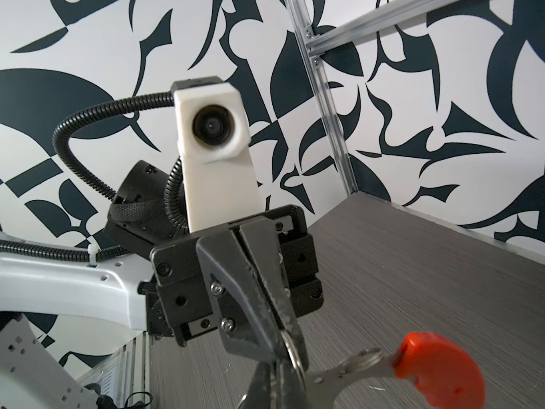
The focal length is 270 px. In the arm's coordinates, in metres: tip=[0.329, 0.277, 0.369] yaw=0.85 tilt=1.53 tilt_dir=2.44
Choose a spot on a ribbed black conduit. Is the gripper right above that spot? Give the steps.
Ribbed black conduit: pixel (33, 248)
Spot straight below the gripper: (272, 372)
Offset right in the image ≈ -0.238 m
Offset up in the image ≈ 0.160 m
Image right, in the arm's axes = (cos(yaw), sin(yaw)) = (cos(0.85), sin(0.85)) = (0.660, 0.751)
Image up, in the arm's axes = (-sin(yaw), cos(yaw)) = (-0.751, 0.660)
Move = offset right × image right + offset up × image up = -0.238 × (0.660, 0.751) + 0.160 × (-0.751, 0.660) = (-0.277, -0.073) m
Goal = tip + move = (0.329, 0.277) + (-0.277, -0.073) = (0.052, 0.204) m
Length of the move = √((-0.277)² + (-0.073)²) = 0.286 m
Lined up (within 0.02 m)? 0.286 ≥ 0.02, so no
